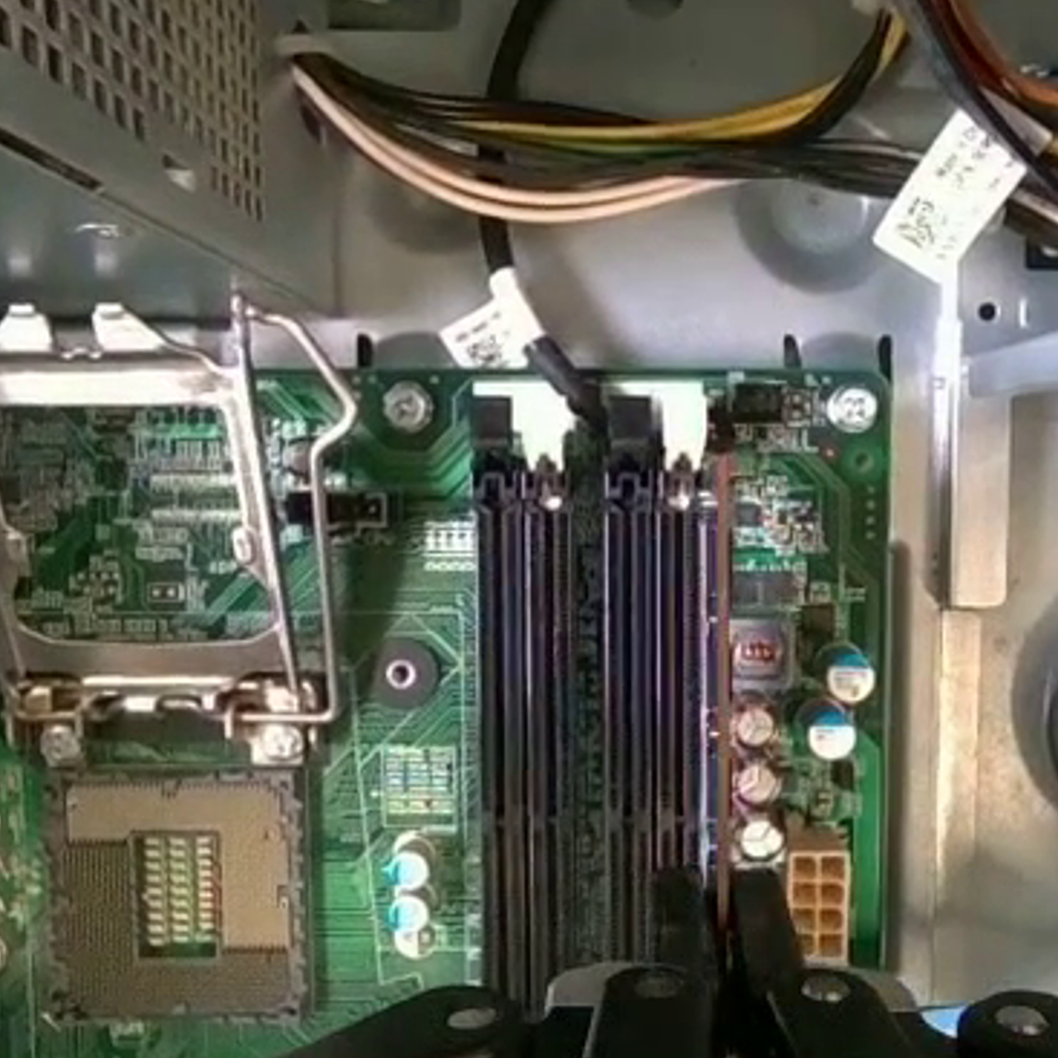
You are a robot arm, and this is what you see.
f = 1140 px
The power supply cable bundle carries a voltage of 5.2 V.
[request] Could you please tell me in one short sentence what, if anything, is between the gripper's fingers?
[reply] A thin, upright brownish edge, which looks like a narrow board or strip, is between the black fingers.
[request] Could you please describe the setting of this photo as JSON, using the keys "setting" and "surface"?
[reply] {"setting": "inside an open computer case", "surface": "grey metal chassis"}
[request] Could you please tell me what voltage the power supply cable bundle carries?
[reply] The power supply cable bundle carries 5.2 V.
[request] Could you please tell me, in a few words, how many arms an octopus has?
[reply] Eight arms.
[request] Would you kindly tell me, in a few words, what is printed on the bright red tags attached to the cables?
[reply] The tags are white, with printed text and codes.
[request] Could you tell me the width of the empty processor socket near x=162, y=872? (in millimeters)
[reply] Close to 41 mm.
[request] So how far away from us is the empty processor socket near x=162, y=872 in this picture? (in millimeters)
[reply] About 189 mm from the camera.
